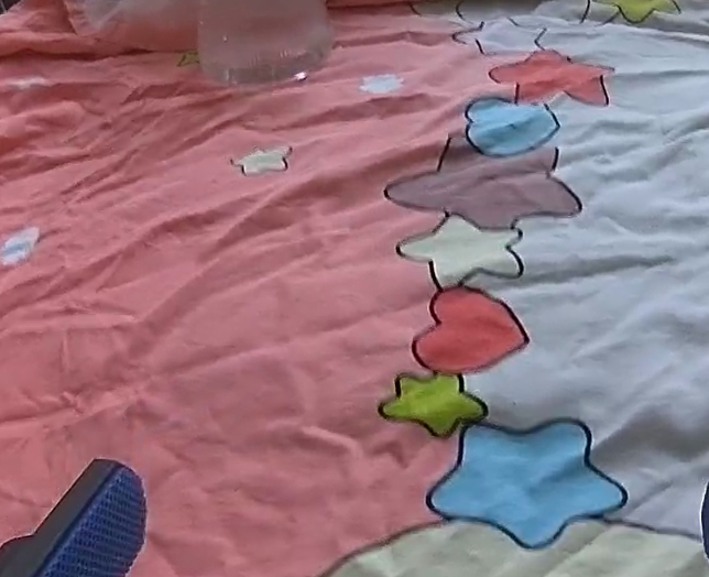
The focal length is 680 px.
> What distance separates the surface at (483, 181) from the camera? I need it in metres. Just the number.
0.351
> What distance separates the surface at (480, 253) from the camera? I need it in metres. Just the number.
0.315
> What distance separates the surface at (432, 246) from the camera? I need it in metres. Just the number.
0.324
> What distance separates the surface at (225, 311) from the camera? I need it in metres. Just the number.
0.307
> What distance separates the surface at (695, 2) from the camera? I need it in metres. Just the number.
0.463
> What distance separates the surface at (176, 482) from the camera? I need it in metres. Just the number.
0.254
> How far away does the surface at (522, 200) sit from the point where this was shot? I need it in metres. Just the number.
0.337
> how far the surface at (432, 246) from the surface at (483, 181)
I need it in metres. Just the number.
0.055
